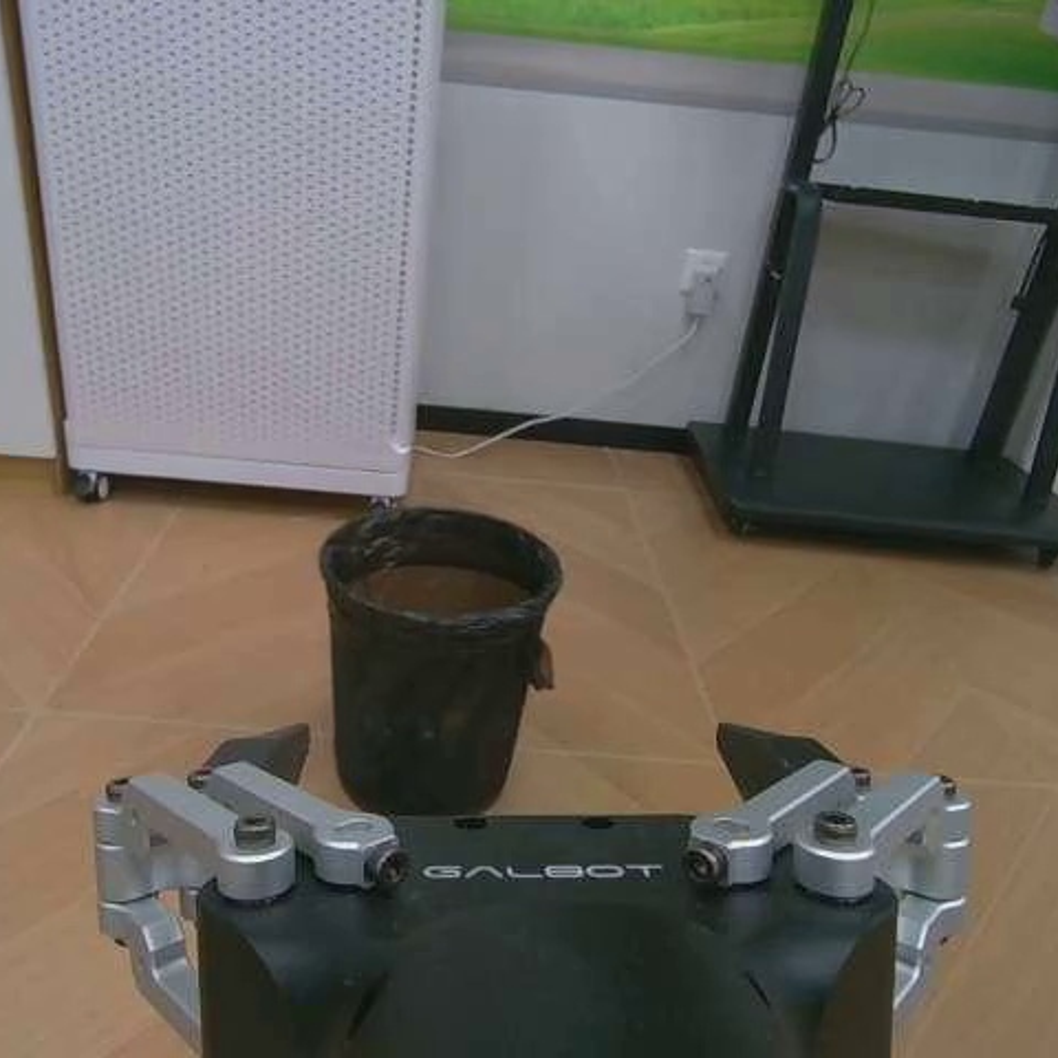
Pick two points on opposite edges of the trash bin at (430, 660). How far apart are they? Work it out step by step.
True size ≈ 20.4 cm
Edges: (333, 658), (549, 664)
Size in pixels = √((549 − 333)² + (664 − 658)²) = 216 px
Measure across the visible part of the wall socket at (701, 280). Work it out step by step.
True size ≈ 13.4 cm
Edges: (696, 317), (706, 249)
Size in pixels = √((706 − 696)² + (317 − 249)²) = 69 px
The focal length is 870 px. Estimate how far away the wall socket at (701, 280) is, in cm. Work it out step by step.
Depth = focal length × true size ÷ size in pixels = 870 × 13.4 ÷ 69 = 169.0 cm
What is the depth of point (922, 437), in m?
1.944
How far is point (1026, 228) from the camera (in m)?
1.736
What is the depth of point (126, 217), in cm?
126.1
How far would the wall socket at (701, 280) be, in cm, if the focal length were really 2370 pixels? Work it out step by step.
Depth = focal length × true size ÷ size in pixels = 2370 × 13.4 ÷ 69 = 460.3 cm
